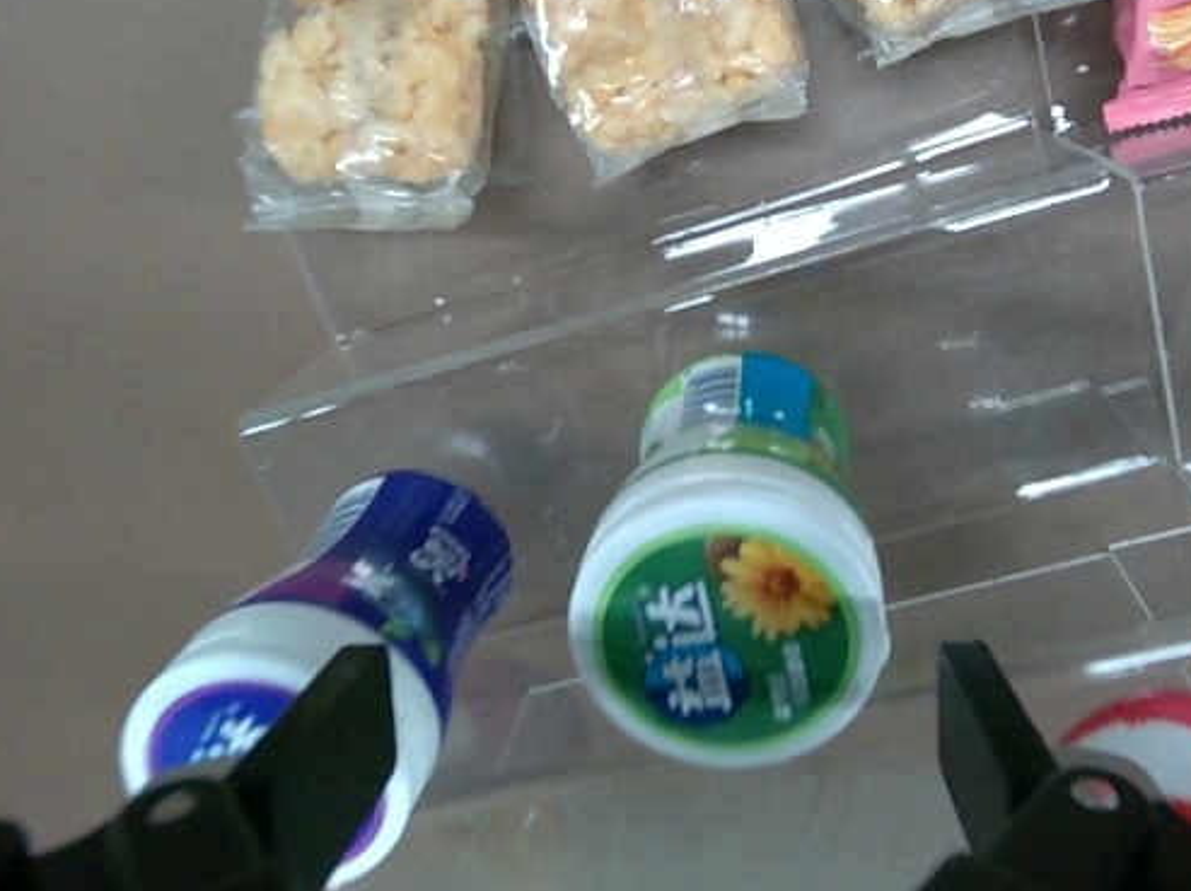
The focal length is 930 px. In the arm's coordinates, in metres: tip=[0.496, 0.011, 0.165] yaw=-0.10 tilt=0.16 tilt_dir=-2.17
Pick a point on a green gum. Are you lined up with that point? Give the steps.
Green gum: at (728, 597)
Going straight down, the gripper lands at: (678, 635)
Offset right in the picture ≈ 0.008 m
Offset up in the picture ≈ 0.008 m
Picture right, in the arm's axes = (cos(yaw), sin(yaw)) = (cos(-0.10), sin(-0.10)) = (0.995, -0.100)
Picture up, in the arm's axes = (-sin(yaw), cos(yaw)) = (0.100, 0.995)
Move = offset right · picture right + offset up · picture up = 0.008 · (0.995, -0.100) + 0.008 · (0.100, 0.995) = (0.009, 0.007) m
Goal = tip + move = (0.496, 0.011) + (0.009, 0.007) = (0.505, 0.018) m
Distance to move = √(0.009² + 0.007²) = 0.011 m
Lined up (within 0.02 m)? 0.011 < 0.02, so yes
